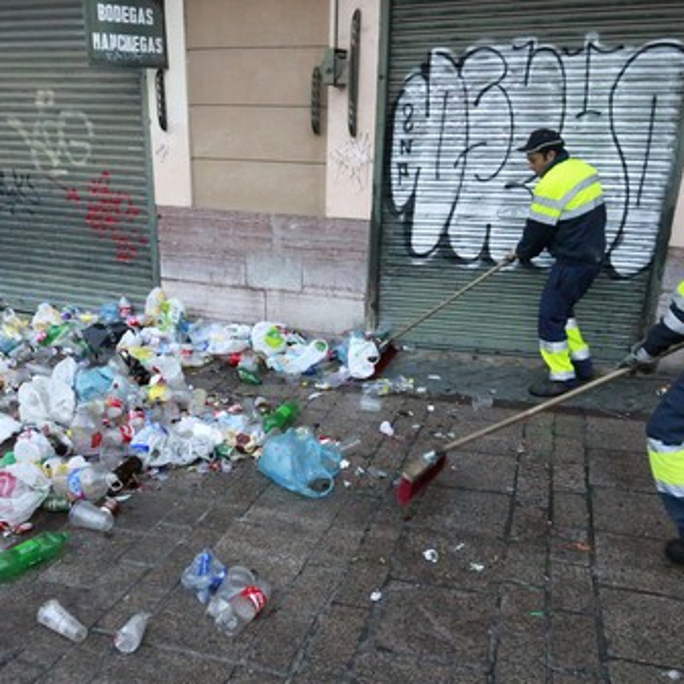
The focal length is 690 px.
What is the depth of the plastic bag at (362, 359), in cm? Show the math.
Opposite edges: (361, 335), (361, 380)
Actual span ~ 35.8 cm
Span in pixels = 380 - 335 = 45 px
Distance = focal length * actual span / span in pixels = 690 * 35.8 / 45 = 548.9 cm
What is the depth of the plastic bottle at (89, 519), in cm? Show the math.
Opposite edges: (69, 511), (115, 521)
Actual span ~ 24.6 cm
Span in pixels = sqrt((115 - 69)**2 + (521 - 511)**2) = 47 px
Distance = focal length * actual span / span in pixels = 690 * 24.6 / 47 = 361.1 cm
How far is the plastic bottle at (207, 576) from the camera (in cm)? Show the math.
Opposite edges: (219, 560), (190, 591)
Actual span ~ 19.5 cm
Span in pixels = sqrt((219 - 190)**2 + (591 - 560)**2) = 42 px
Distance = focal length * actual span / span in pixels = 690 * 19.5 / 42 = 320.4 cm
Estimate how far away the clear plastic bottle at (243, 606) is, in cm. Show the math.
Opposite edges: (214, 623), (266, 586)
Actual span ~ 27.0 cm
Span in pixels = sqrt((266 - 214)**2 + (623 - 586)**2) = 64 px
Distance = focal length * actual span / span in pixels = 690 * 27.0 / 64 = 291.1 cm
